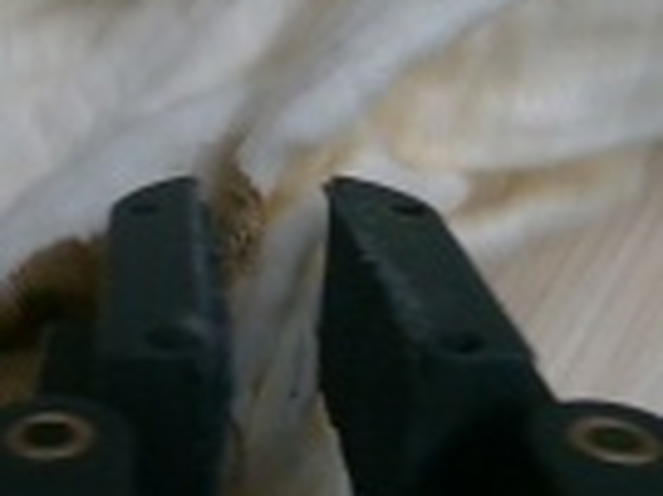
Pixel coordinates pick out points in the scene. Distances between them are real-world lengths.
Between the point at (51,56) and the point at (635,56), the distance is 74 mm.
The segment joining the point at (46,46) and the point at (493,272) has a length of 67 mm.
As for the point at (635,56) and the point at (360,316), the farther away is the point at (635,56).
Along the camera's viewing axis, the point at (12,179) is 131 mm out.
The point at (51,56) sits 140 mm from the camera.
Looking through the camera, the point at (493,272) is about 142 mm away.
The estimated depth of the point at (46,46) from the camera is 141 mm.
